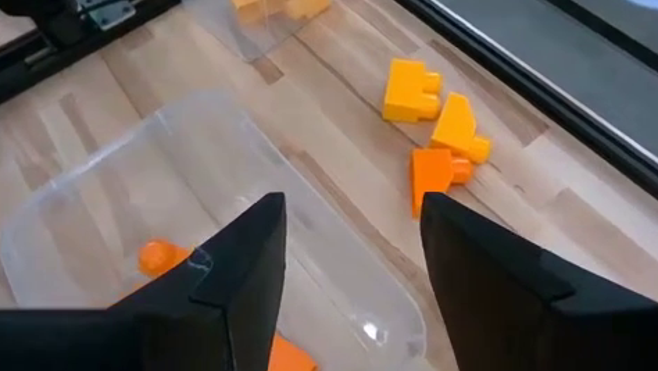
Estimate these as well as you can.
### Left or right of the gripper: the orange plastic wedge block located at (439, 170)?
Right.

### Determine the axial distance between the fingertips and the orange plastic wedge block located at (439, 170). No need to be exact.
0.30 metres.

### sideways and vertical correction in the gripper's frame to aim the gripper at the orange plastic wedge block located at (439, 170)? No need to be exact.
0.10 metres to the right, 0.13 metres down.

